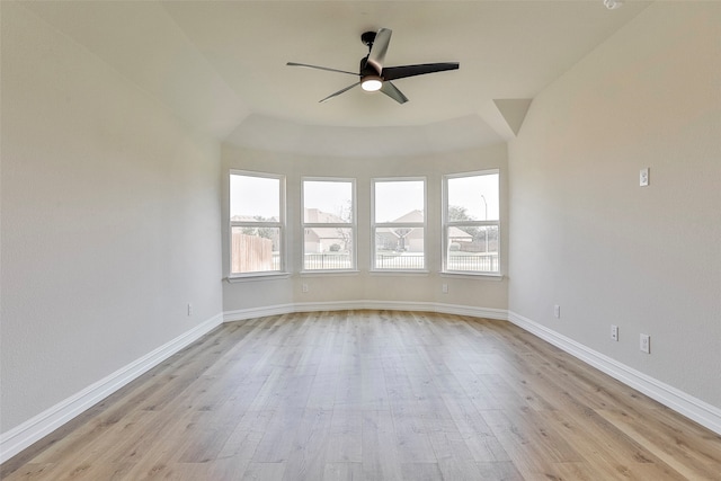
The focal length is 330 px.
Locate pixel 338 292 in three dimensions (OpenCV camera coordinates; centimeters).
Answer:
(-35, 82, 527)

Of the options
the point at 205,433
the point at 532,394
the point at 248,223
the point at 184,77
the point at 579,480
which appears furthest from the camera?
the point at 248,223

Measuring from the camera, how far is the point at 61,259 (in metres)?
2.10

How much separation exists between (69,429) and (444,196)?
15.3 feet

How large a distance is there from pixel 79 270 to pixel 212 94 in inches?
85.5

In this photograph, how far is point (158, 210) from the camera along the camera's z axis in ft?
10.3

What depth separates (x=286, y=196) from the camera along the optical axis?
197 inches

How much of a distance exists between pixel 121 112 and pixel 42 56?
0.68m

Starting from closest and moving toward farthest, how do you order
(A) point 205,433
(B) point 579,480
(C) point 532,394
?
(B) point 579,480, (A) point 205,433, (C) point 532,394

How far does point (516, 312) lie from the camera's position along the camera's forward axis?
4.34m

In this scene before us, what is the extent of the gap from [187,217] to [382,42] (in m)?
2.71

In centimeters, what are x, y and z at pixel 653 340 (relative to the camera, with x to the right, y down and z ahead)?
(211, 72, 238)

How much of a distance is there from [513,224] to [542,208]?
2.30ft

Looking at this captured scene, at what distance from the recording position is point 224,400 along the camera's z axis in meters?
2.37

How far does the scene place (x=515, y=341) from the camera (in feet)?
11.9

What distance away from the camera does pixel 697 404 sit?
2.06 metres

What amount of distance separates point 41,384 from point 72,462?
0.54m

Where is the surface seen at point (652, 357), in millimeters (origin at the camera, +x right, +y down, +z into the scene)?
(2109, 845, 2391)

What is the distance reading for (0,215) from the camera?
175 centimetres

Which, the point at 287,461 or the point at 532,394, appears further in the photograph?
the point at 532,394

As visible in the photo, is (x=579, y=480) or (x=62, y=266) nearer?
(x=579, y=480)

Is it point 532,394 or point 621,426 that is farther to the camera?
point 532,394

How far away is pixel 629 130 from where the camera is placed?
2.56 m
